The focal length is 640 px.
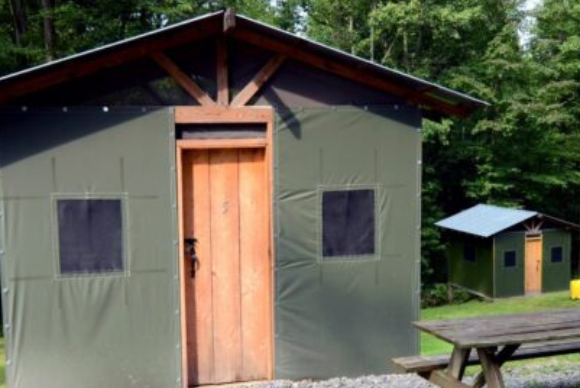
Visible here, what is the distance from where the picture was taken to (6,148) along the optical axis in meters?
5.72

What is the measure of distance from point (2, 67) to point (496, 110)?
17083mm

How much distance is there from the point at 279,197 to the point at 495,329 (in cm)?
251

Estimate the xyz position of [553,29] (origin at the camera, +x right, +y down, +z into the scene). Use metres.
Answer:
(10.26, -6.40, 24.66)

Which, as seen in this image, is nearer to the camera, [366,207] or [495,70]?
[366,207]

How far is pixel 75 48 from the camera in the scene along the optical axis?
1985 centimetres

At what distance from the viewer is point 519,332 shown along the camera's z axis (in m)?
4.21

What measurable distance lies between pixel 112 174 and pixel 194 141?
80 cm

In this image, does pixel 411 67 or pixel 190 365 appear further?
pixel 411 67

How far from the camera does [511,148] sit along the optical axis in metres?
25.1

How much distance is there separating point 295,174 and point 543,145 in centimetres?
2144

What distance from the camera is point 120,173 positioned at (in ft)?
19.3

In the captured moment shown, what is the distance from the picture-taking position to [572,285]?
17.8 meters

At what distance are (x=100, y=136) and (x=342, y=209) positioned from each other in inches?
91.5

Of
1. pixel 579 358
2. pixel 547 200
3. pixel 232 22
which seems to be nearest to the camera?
pixel 232 22

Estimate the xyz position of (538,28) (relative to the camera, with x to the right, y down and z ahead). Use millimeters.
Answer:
(9871, -6570, 25132)

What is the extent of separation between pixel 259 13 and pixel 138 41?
58.6 feet

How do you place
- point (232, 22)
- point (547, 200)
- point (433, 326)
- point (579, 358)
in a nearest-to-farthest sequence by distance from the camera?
point (433, 326) < point (232, 22) < point (579, 358) < point (547, 200)

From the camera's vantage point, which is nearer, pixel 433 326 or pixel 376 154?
pixel 433 326

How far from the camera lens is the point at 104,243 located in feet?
19.2

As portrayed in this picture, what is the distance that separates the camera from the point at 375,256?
6285 millimetres

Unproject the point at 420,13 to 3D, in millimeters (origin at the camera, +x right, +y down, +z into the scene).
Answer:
(4549, -6269, 22384)

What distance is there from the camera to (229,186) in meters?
6.23
